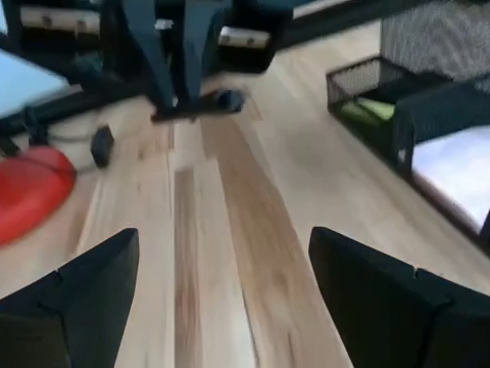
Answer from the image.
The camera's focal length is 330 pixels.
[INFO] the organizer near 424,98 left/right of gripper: right
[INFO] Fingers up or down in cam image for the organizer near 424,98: up
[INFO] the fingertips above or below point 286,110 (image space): below
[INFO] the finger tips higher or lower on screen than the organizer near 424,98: lower
